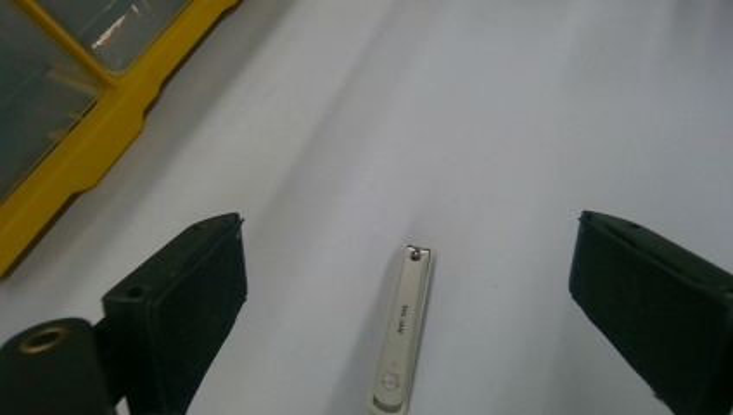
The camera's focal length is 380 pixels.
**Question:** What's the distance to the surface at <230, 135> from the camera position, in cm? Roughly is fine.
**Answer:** 23

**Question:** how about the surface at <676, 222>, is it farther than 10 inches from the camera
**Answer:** no

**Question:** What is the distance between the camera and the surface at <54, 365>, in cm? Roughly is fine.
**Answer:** 5

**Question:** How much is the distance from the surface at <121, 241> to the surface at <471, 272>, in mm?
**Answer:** 190

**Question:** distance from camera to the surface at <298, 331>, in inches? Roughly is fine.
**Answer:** 7

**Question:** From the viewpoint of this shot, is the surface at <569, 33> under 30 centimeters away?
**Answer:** yes

